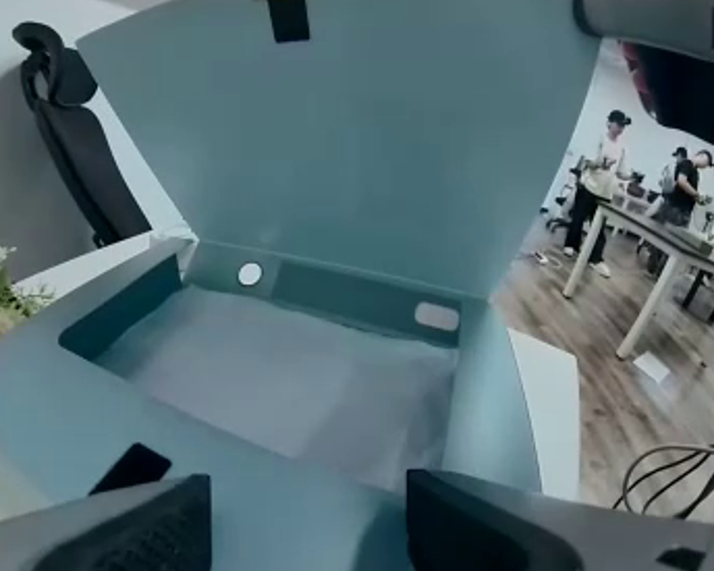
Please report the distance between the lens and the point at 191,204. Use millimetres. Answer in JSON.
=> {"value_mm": 230}
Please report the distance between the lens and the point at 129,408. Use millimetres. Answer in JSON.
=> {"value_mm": 97}
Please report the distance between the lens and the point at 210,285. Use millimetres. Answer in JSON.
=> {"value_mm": 229}
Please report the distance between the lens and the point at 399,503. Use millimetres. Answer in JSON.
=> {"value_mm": 91}
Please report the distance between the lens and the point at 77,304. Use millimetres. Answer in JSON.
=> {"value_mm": 170}
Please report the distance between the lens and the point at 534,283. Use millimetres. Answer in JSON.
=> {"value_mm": 2497}
